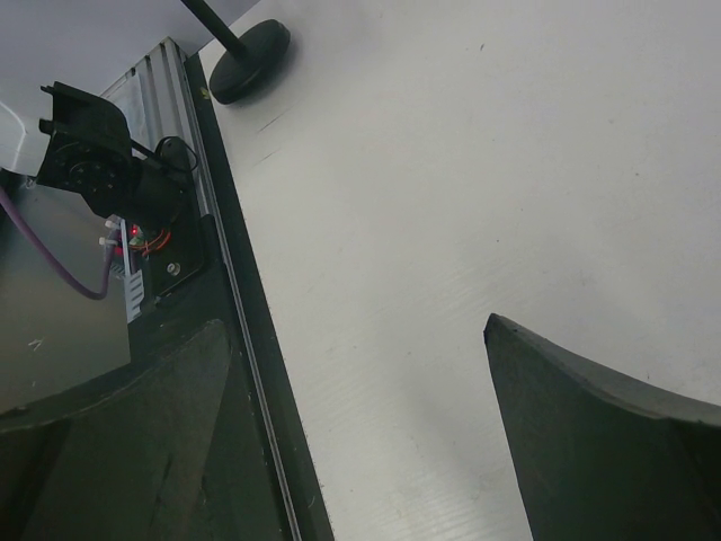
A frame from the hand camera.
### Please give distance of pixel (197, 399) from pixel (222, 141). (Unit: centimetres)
43.9 centimetres.

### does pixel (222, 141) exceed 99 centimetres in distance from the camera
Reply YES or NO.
NO.

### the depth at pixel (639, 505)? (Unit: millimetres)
69 millimetres.

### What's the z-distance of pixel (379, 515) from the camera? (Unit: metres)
0.286 metres.

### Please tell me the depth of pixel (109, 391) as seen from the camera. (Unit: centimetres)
8.7 centimetres.

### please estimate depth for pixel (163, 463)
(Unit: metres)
0.100 metres.

